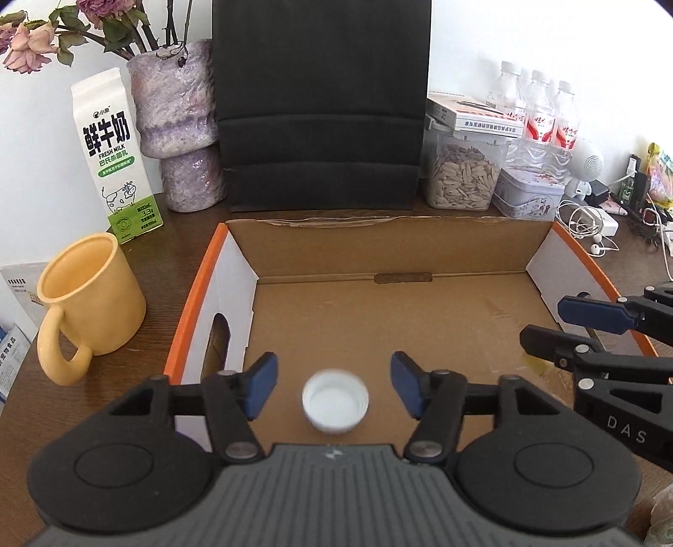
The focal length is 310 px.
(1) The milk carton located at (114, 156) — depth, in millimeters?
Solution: Looks like 292 mm.
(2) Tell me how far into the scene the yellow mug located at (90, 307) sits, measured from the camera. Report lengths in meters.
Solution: 0.20 m from the camera.
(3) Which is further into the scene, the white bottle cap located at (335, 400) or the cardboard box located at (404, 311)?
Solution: The cardboard box.
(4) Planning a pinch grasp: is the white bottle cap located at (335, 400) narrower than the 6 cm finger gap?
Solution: Yes
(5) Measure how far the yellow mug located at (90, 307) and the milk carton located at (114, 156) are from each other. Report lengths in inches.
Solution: Straight line: 8 in.
